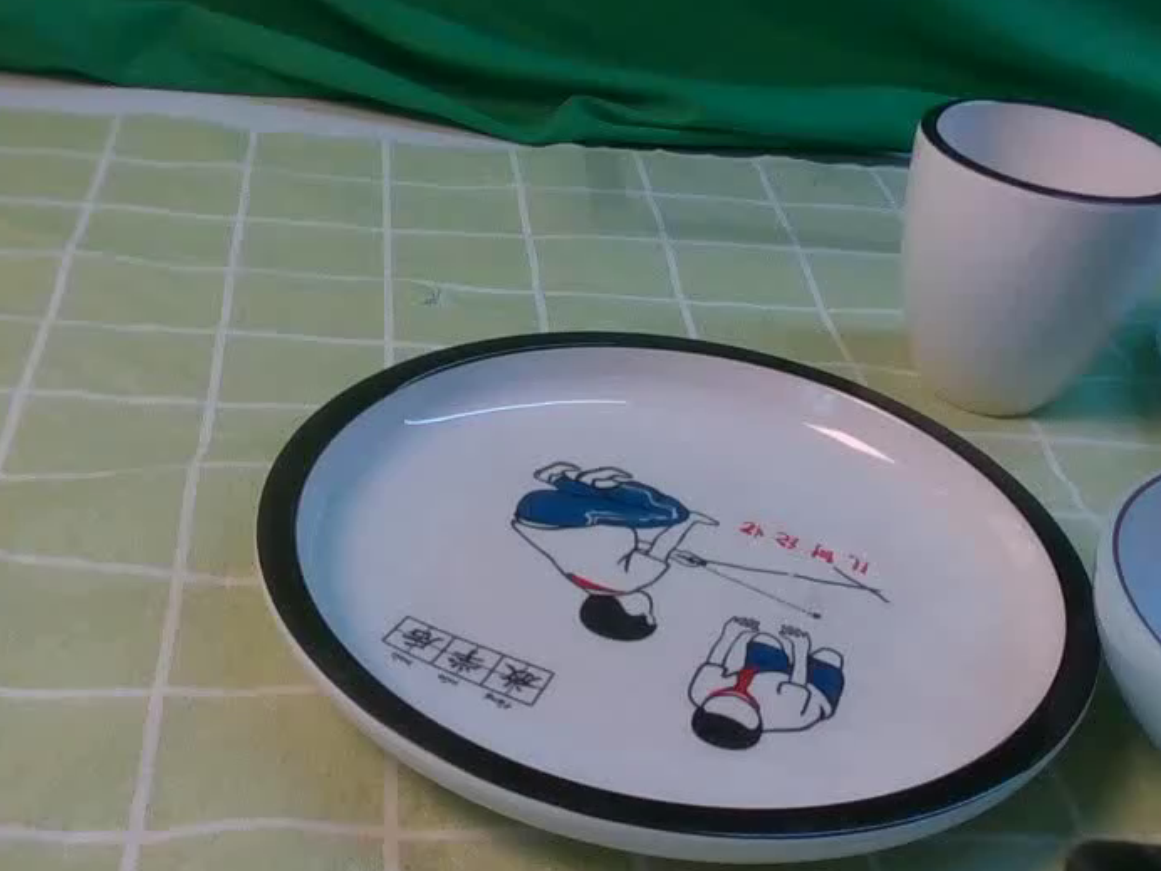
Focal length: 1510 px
Q1. To bring the plate @ <676, 596> to the cup @ <1042, 190>, should the robot move it toward the left or the right side of the image?
A1. Right.

Q2. Is the width of the cup @ <1042, 190> larger than 100mm?
A2. Nope.

Q3. To be placed on the plate @ <676, 596>, does the cup @ <1042, 190> have to go down or up in the frame?
A3. Down.

